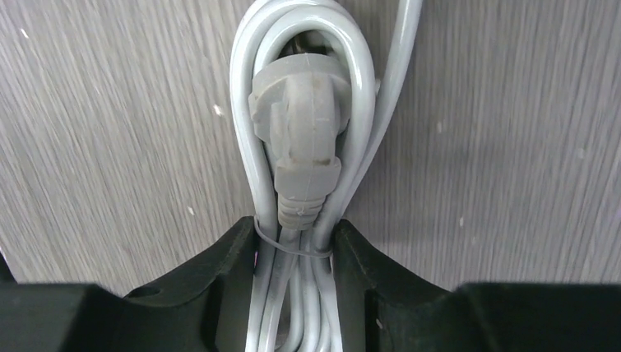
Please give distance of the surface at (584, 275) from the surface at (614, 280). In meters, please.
approx. 0.014 m

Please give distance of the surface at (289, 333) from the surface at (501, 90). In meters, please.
approx. 0.130 m

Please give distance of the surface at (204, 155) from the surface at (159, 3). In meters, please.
approx. 0.058 m

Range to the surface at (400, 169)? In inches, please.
approx. 5.8 in

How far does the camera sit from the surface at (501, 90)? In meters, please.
approx. 0.131 m

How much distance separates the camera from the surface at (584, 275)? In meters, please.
approx. 0.164 m

